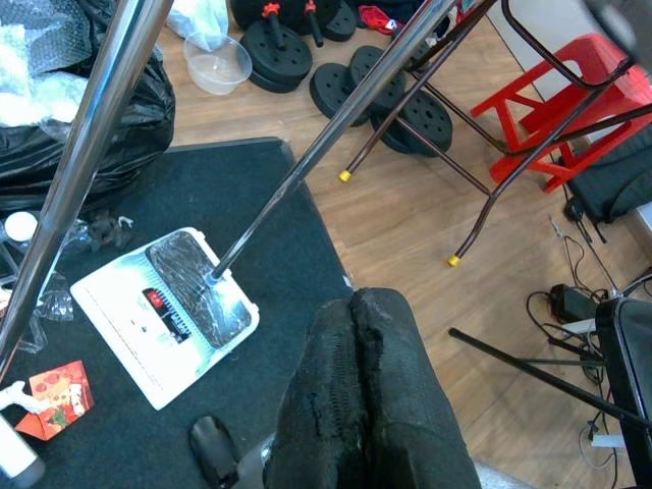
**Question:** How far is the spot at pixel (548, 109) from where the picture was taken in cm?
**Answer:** approximately 148.7 centimetres

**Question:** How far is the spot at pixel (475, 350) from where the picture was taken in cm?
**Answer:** approximately 108.0 centimetres

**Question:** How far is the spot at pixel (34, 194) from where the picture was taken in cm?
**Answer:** approximately 58.8 centimetres

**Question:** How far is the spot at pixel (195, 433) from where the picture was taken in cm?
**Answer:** approximately 68.0 centimetres

